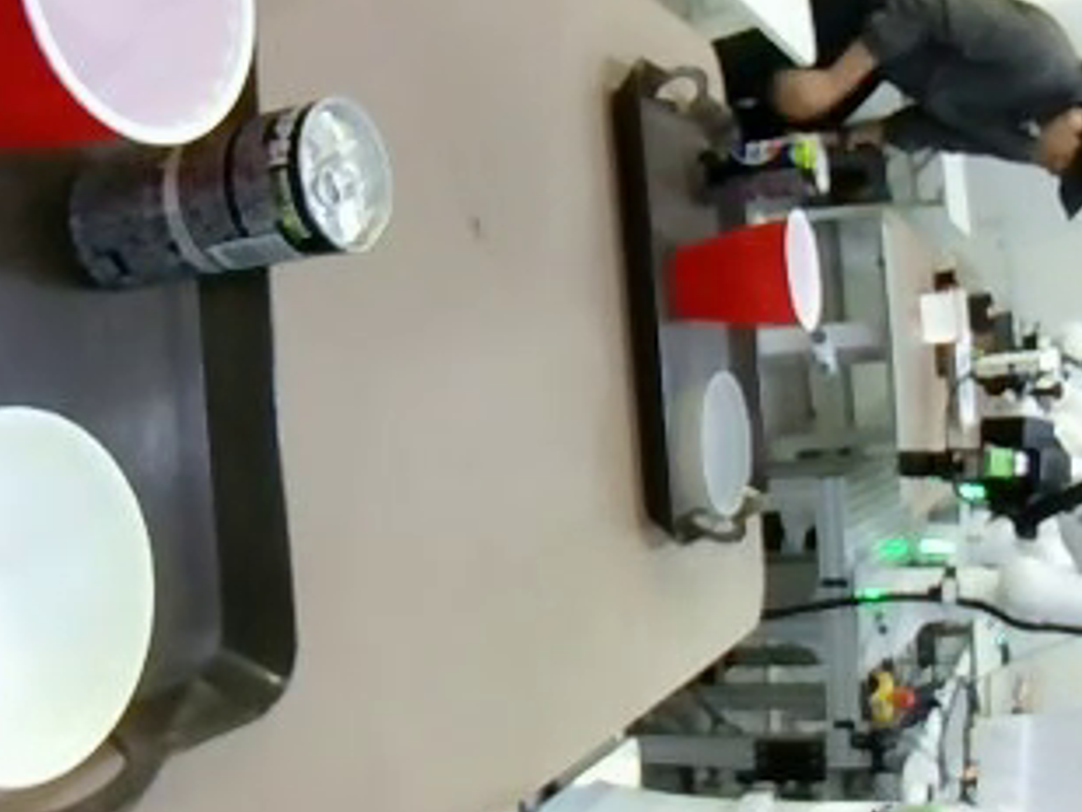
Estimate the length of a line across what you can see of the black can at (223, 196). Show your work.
Real size ≈ 12.6 cm
Edge pixels: (68, 223), (389, 168)
Size in pixels = √((389 - 68)² + (223 - 168)²) = 326 px
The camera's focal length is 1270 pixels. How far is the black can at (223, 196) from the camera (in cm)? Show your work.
Distance from the camera = focal length × real size / size in pixels = 1270 × 12.6 / 326 = 49.1 cm
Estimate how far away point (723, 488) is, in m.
1.122
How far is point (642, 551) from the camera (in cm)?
107.4
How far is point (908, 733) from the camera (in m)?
2.674
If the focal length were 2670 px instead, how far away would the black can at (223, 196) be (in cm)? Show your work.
Distance from the camera = focal length × real size / size in pixels = 2670 × 12.6 / 326 = 103.2 cm
